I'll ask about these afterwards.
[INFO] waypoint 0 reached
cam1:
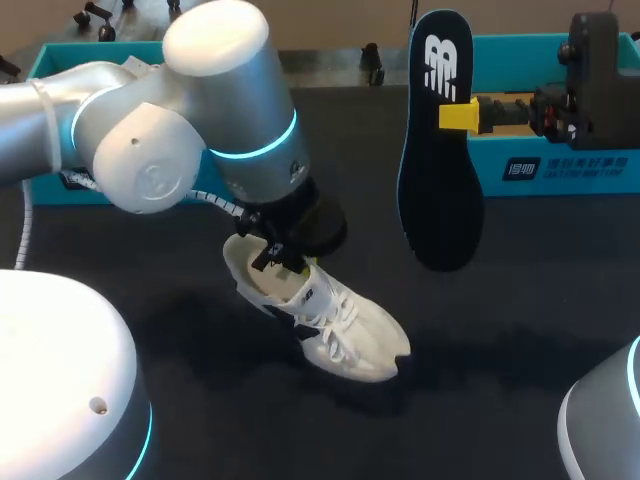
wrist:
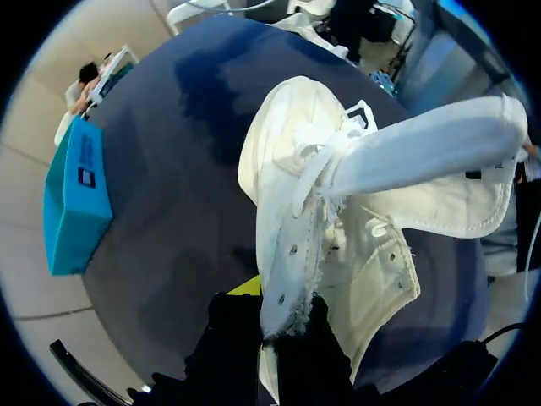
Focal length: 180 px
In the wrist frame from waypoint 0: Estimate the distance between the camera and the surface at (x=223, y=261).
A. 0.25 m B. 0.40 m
A
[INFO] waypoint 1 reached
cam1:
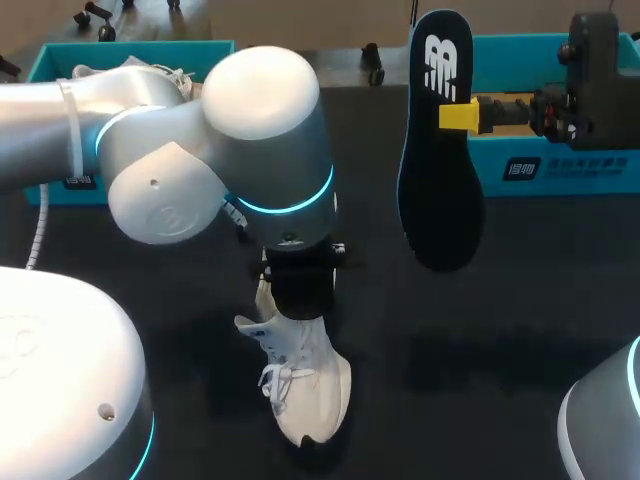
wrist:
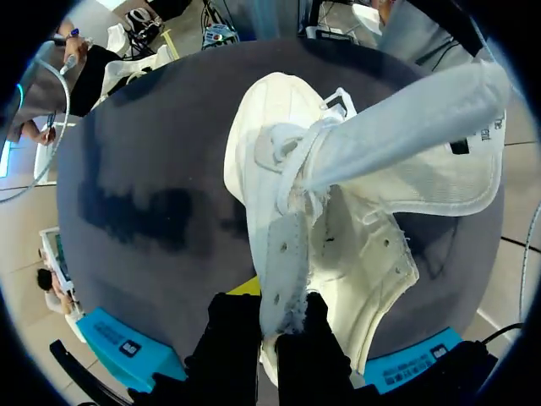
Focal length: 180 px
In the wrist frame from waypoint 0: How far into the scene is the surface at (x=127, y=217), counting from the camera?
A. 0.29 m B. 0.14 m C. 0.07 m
A
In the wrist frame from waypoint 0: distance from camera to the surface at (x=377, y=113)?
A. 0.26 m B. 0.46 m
A
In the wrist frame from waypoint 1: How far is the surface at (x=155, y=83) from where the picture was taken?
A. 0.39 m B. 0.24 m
B
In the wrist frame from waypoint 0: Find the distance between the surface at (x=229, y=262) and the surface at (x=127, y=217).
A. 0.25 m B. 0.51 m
A
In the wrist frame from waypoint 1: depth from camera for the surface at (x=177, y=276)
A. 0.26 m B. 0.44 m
A
